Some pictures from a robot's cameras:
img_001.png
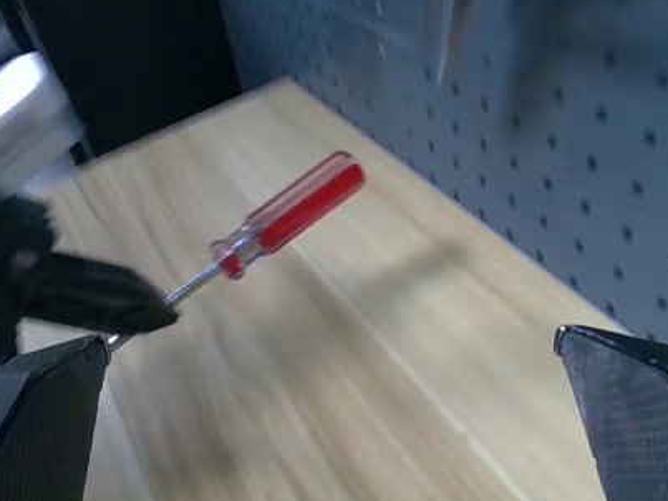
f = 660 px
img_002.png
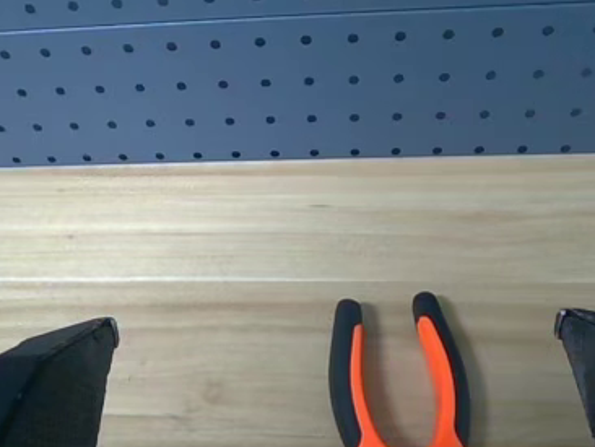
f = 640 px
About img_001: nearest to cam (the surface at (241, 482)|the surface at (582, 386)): the surface at (582, 386)
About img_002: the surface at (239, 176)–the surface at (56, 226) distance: 11.1 cm
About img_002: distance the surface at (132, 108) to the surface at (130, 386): 18.9 cm
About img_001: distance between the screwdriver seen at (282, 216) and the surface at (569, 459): 17.2 cm
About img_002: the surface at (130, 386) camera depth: 26.7 cm
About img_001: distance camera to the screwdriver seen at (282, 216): 32.8 cm
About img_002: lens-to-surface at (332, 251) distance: 33.2 cm
